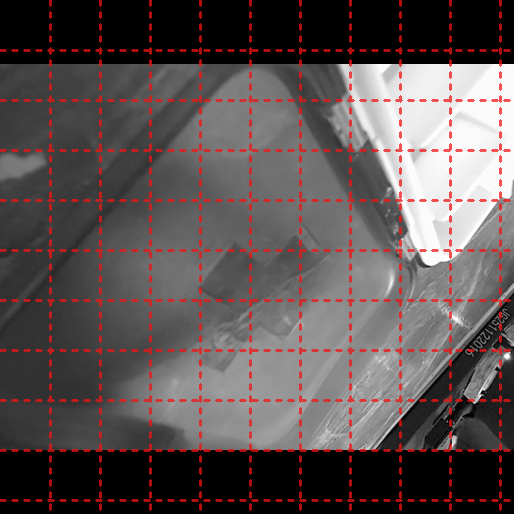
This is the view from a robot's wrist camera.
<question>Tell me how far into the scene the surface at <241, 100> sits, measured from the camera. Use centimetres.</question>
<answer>6.9 centimetres</answer>
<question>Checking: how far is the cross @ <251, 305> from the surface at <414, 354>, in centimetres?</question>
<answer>12.0 centimetres</answer>
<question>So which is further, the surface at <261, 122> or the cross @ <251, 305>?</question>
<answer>the cross @ <251, 305></answer>
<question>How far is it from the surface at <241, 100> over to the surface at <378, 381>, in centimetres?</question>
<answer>13.8 centimetres</answer>
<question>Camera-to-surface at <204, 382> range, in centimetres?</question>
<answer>9.9 centimetres</answer>
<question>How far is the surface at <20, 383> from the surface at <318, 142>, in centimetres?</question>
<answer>6.7 centimetres</answer>
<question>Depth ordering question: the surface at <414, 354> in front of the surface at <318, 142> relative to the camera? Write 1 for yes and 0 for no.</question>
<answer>0</answer>
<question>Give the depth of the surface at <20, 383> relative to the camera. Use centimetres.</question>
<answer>7.3 centimetres</answer>
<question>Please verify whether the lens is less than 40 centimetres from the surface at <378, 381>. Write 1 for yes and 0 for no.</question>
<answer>1</answer>
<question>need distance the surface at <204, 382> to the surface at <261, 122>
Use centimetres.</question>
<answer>5.9 centimetres</answer>
